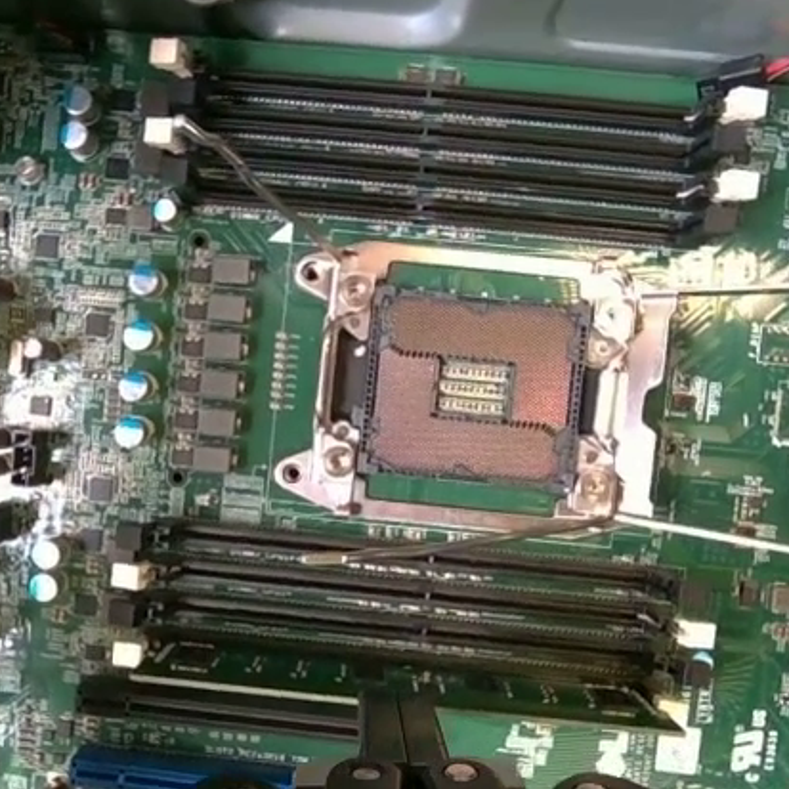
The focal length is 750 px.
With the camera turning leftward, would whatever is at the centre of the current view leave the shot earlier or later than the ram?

later

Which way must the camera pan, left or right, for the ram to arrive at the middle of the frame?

right

